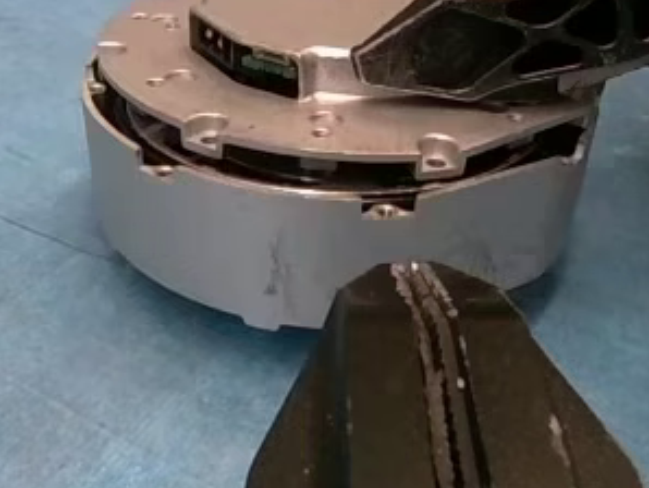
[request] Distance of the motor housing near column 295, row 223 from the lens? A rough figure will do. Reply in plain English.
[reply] The camera is separated from the motor housing near column 295, row 223 by 13 centimetres.
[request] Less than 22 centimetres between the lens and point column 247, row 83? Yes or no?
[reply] Yes
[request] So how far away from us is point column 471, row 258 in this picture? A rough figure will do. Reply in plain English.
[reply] The distance from the camera to point column 471, row 258 is 14 centimetres.
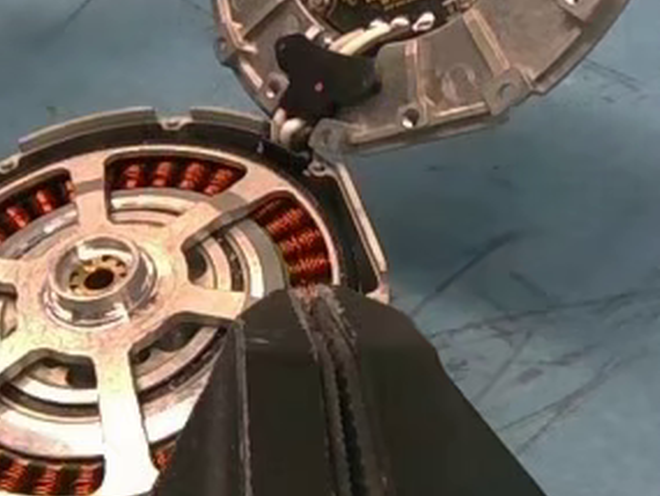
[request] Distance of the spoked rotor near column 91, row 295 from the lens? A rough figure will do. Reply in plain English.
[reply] The camera is separated from the spoked rotor near column 91, row 295 by 15 centimetres.
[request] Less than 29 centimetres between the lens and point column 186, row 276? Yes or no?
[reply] Yes
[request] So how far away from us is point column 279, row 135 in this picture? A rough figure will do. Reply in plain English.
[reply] The distance from the camera to point column 279, row 135 is 17 centimetres.
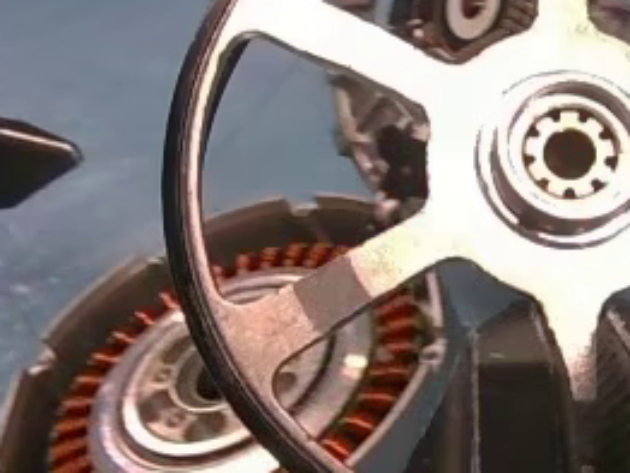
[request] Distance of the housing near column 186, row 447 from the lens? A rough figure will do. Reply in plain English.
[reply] The camera is separated from the housing near column 186, row 447 by 18 centimetres.
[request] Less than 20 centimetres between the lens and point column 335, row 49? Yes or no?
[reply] Yes
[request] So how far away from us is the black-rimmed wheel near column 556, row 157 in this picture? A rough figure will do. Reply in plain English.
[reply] The distance from the camera to the black-rimmed wheel near column 556, row 157 is 10 centimetres.
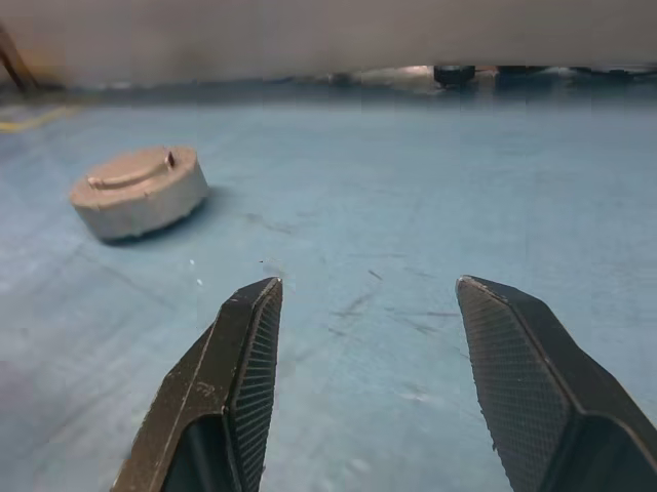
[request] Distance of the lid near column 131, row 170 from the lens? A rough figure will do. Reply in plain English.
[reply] The camera is separated from the lid near column 131, row 170 by 28 centimetres.
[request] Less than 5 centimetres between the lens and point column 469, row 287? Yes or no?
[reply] No
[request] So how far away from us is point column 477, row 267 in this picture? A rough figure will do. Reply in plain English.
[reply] The distance from the camera to point column 477, row 267 is 21 centimetres.
